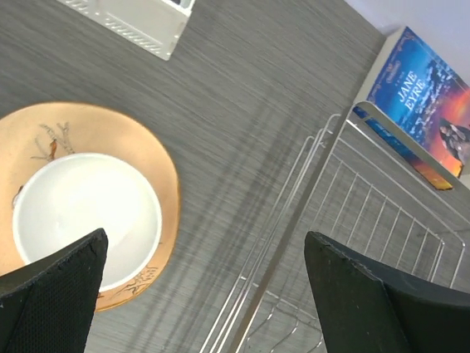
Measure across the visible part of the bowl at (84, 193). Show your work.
Physical size ≈ 11.8 cm
Edge pixels: (20, 191), (158, 243)
Apparent size = √((158 − 20)² + (243 − 191)²) = 147 px
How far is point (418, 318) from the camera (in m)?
0.072
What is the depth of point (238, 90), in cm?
39.9
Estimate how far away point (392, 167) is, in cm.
48.1
